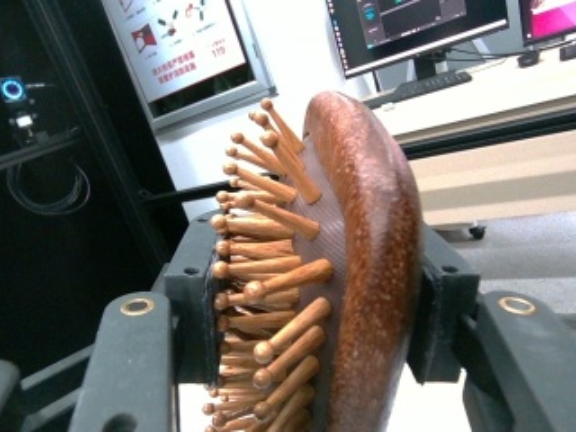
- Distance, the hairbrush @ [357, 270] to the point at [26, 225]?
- 1510 mm
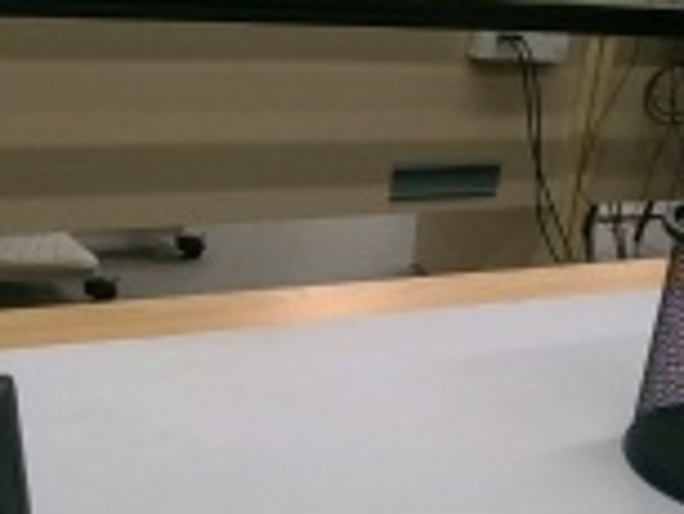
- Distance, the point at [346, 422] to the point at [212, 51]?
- 1165 mm
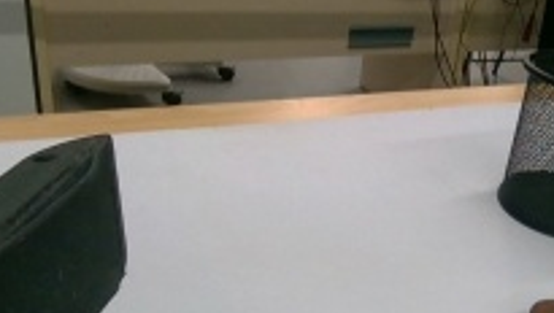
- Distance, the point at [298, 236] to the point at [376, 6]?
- 1383 mm
